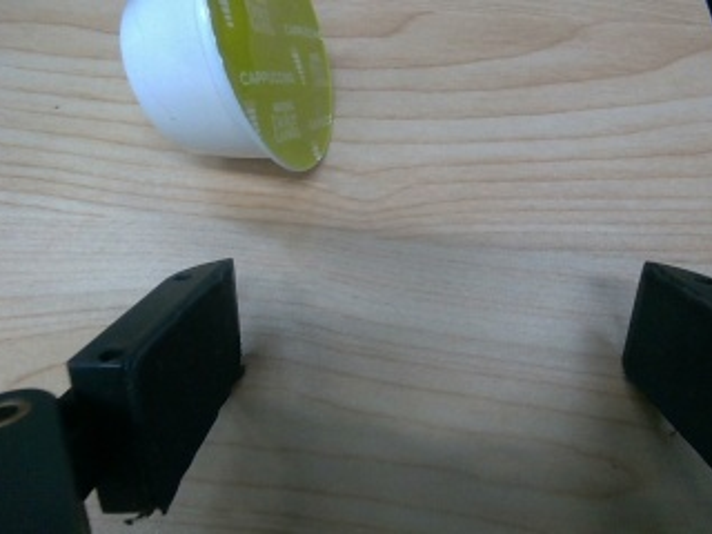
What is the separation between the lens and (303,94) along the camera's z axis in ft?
0.38

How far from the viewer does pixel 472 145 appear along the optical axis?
127mm

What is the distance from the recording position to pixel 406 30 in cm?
14.9

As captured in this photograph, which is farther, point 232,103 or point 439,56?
point 439,56

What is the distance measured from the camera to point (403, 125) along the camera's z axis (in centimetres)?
13.1

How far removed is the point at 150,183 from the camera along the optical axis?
12.6cm

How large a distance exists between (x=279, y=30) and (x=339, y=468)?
0.09 metres

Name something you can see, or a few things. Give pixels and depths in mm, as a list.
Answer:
- coffee capsule (225, 83): 91 mm

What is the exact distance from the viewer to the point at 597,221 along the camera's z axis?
0.11 m

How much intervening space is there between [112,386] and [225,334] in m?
0.02

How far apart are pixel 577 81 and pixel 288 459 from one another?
126 millimetres

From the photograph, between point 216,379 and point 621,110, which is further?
point 621,110

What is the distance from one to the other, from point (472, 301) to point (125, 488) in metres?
0.07

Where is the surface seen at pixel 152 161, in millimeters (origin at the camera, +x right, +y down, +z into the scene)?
(-53, -28, 130)

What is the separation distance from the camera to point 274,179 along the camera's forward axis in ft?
0.41

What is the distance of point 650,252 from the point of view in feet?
0.36

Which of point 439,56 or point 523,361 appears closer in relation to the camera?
point 523,361

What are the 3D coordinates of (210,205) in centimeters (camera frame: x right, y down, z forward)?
(-3.6, -1.5, 12.2)
